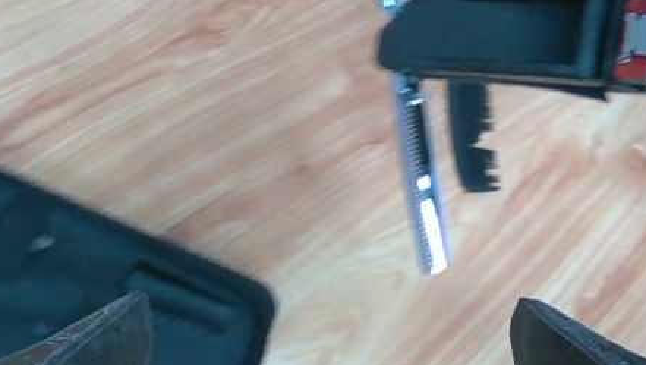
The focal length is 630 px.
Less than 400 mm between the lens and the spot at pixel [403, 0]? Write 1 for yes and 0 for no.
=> 1
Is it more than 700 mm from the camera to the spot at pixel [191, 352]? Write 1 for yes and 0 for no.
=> 0
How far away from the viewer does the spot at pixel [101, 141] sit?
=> 354 mm
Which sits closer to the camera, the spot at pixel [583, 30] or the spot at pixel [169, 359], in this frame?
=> the spot at pixel [583, 30]
